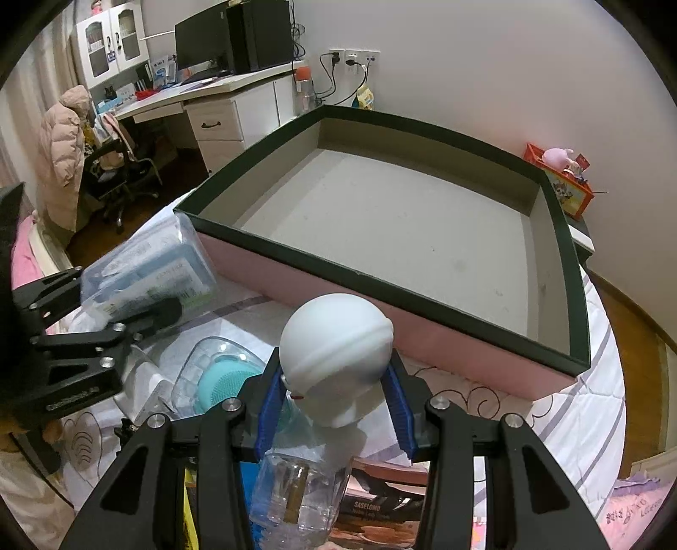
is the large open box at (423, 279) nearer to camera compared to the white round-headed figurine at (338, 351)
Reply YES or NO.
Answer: NO
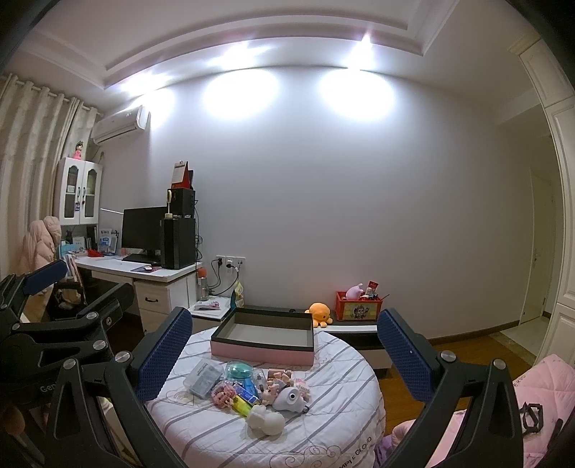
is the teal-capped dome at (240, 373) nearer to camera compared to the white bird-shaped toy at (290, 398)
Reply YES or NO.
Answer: NO
